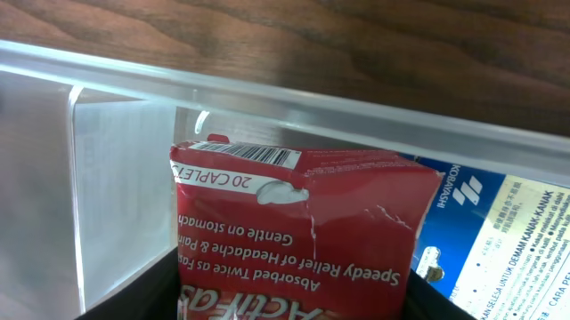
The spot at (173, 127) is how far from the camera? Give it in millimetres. 159 millimetres
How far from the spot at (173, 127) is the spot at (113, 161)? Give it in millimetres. 44 millimetres
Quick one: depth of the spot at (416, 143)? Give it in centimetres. 13.1 centimetres
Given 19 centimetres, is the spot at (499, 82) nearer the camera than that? Yes
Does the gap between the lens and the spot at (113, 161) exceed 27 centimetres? No
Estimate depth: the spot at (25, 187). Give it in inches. 8.6 inches
